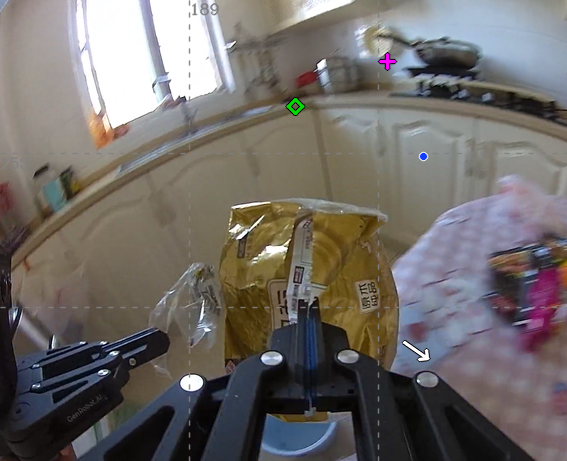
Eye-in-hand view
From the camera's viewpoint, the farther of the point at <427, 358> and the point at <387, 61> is the point at <387, 61>.
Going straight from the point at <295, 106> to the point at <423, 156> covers 651 millimetres.
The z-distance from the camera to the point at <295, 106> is 1152 millimetres.
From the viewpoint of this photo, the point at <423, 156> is 862 millimetres away.
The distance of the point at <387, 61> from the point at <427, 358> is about 1660 millimetres.
